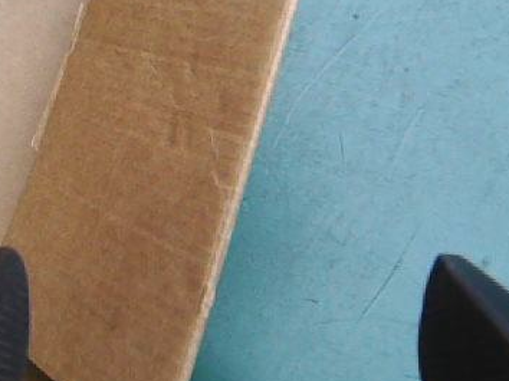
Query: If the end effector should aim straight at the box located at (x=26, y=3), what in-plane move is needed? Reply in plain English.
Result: For the TCP to aim directly at the box, the required in-plane correction is 80 millimetres left and 13 millimetres up.
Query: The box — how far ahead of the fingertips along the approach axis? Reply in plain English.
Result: Only counting the approach direction, the box is forward of the fingertip plane by 185 millimetres.
